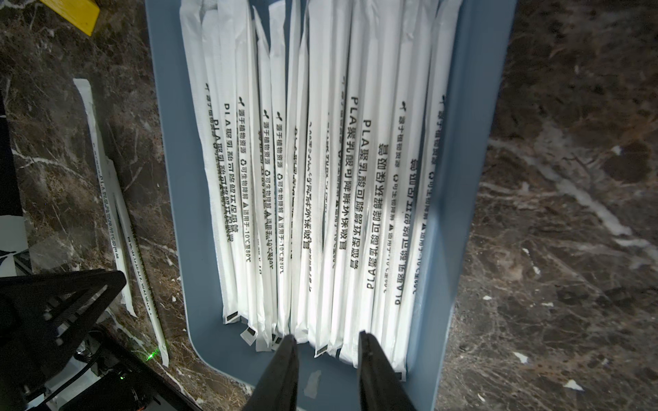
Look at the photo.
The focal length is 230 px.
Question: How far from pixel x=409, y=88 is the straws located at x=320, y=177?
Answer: About 7.0 cm apart.

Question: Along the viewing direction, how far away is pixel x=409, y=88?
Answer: Its depth is about 12.9 cm.

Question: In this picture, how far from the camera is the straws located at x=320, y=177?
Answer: Around 15.5 cm.

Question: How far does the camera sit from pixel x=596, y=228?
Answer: 11.8 cm, roughly.

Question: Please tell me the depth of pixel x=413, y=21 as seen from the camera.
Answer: 12.0 cm.

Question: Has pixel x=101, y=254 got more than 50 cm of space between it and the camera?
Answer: No.

